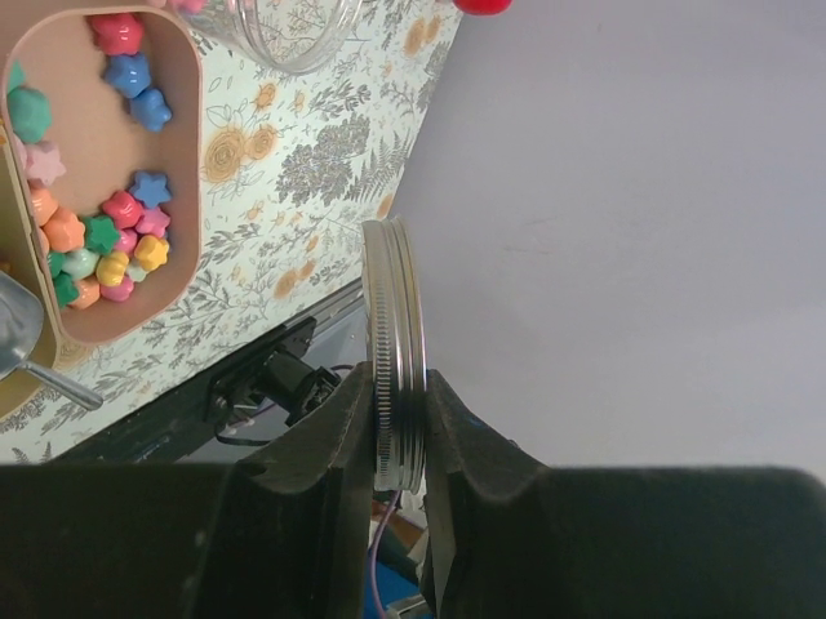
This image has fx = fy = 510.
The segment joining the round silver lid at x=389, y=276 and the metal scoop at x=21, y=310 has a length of 20.8 cm.
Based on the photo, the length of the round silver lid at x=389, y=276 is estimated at 7.3 cm.
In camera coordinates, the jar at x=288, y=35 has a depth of 37.1 cm.
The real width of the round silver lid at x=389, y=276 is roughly 1.3 cm.
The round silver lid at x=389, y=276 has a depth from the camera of 12.9 cm.
